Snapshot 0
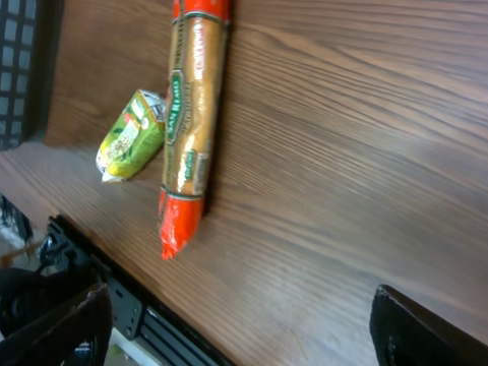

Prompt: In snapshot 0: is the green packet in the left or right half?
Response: left

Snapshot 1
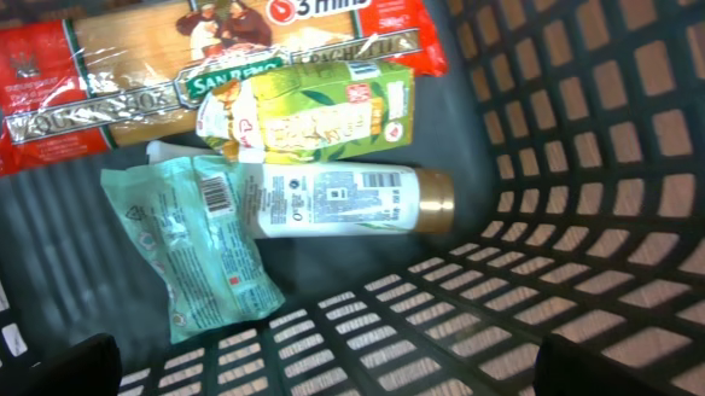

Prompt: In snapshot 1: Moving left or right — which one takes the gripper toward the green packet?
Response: left

